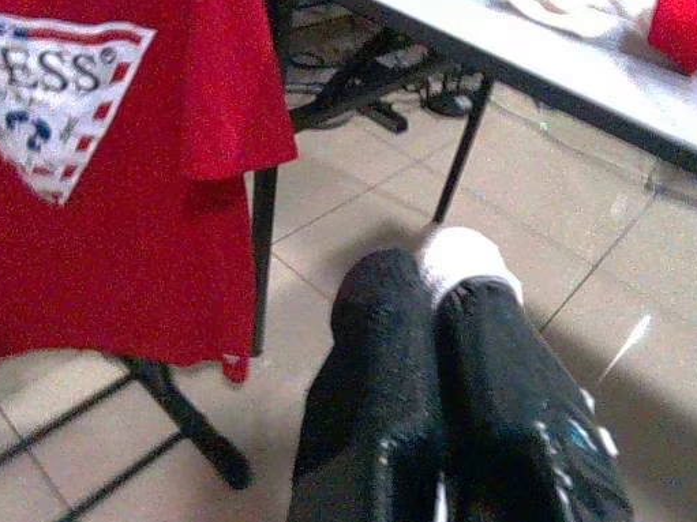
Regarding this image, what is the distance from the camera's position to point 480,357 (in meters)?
0.07

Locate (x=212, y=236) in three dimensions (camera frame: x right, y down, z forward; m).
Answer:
(-0.143, -0.026, 0.593)

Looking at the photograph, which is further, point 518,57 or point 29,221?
point 29,221

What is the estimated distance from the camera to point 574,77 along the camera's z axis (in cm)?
37.4

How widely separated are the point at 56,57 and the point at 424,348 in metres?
0.48

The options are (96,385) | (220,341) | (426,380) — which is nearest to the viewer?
(426,380)

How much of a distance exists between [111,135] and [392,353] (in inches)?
19.79

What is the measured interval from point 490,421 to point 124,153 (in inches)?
20.43

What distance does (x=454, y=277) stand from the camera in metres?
0.08

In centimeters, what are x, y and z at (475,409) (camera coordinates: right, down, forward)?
(1.4, 1.7, 6.3)

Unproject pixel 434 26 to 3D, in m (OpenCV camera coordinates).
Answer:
(0.064, -0.175, 0.404)

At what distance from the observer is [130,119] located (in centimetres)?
49.2

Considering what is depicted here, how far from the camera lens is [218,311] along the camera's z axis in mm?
676

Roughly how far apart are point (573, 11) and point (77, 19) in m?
0.39

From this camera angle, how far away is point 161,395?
36.67 inches

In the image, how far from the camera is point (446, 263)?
86 mm

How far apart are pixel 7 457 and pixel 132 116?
65.2 centimetres

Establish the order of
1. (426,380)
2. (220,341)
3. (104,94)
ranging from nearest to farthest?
(426,380), (104,94), (220,341)

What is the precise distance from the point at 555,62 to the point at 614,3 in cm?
9.4

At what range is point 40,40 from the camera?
0.44m

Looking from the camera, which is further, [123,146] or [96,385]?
[96,385]

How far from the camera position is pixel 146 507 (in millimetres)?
842
